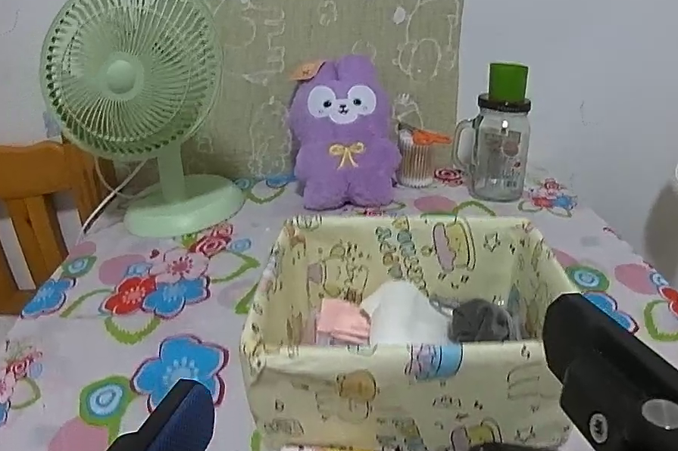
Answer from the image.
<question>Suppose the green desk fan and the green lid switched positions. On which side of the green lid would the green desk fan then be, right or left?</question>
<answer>right</answer>
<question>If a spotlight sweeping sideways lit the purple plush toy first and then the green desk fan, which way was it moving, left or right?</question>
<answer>left</answer>
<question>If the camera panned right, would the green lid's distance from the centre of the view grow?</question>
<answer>no</answer>
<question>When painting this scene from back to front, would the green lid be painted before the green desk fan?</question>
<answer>yes</answer>
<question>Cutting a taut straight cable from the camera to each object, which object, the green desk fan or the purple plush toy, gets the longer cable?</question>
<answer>the purple plush toy</answer>
